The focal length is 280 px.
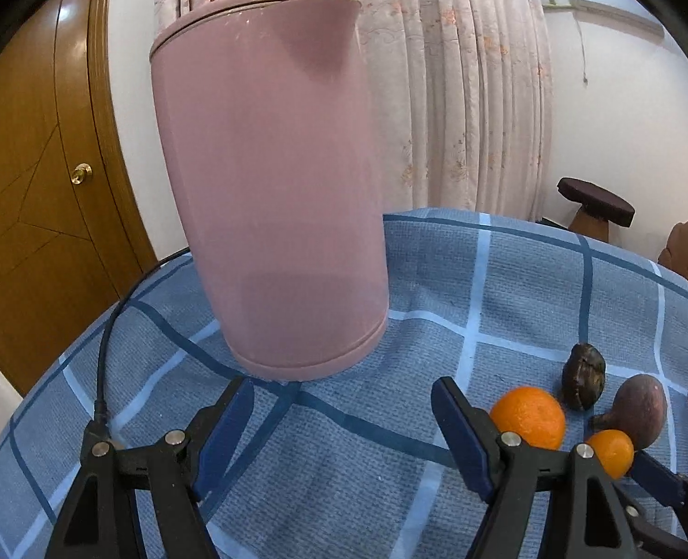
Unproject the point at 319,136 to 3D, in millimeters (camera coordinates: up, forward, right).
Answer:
(65, 116, -11)

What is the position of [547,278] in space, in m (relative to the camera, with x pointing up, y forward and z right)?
(0.005, 0.195, 0.171)

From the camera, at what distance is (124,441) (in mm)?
130

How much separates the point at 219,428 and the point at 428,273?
211 millimetres

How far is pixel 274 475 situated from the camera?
4.86 inches

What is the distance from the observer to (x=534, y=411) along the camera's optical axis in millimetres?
105

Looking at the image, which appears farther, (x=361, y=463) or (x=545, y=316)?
(x=545, y=316)

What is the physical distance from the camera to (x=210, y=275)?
15.2 cm

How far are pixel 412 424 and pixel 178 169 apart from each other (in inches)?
7.38

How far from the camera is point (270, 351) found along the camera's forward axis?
17.0 centimetres

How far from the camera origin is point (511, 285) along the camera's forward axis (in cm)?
20.8

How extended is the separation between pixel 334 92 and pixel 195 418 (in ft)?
0.471

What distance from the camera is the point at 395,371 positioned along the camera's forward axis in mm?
178

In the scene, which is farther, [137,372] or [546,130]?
[546,130]

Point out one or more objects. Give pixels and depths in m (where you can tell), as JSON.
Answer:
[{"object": "blue checked tablecloth", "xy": [430, 273], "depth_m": 0.243}, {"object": "mandarin", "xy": [528, 416], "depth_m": 0.104}, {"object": "dark shrivelled fruit", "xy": [583, 376]}, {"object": "black cable", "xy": [107, 337]}, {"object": "small orange fruit", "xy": [612, 452]}, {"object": "pink kettle", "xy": [268, 194], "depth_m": 0.121}]

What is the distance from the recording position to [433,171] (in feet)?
3.781

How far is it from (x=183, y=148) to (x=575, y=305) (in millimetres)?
293

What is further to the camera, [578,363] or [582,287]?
[582,287]
